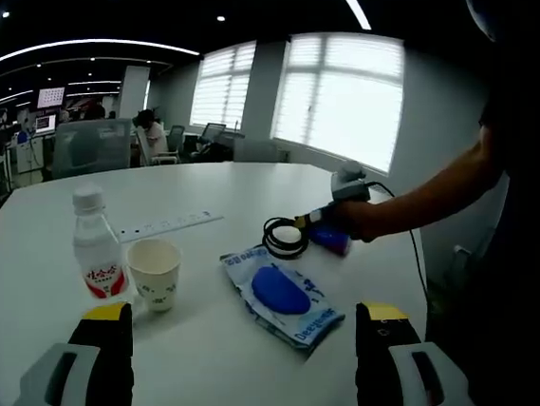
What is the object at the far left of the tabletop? It is a clear plastic bottle with a white cap.
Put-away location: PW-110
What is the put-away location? PW-110
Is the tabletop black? No, it's white.
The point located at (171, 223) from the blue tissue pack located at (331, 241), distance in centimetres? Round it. 37
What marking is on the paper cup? Small dark printed patterns
